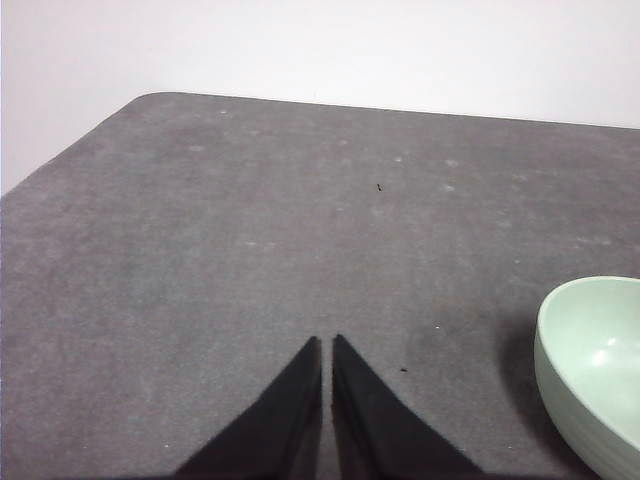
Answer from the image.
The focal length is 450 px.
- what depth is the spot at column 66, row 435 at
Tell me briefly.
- The distance between the lens and the spot at column 66, row 435 is 220 mm.
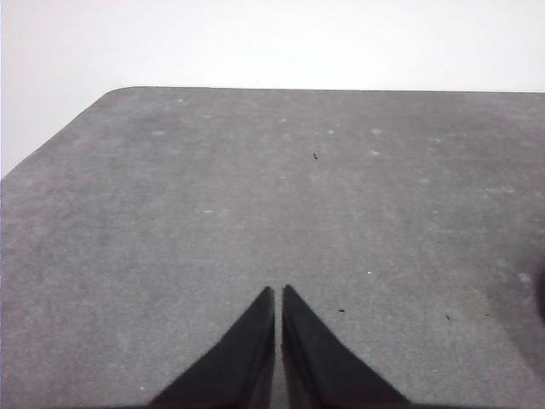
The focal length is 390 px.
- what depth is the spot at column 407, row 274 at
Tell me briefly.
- The distance between the lens and the spot at column 407, row 274 is 303 mm.
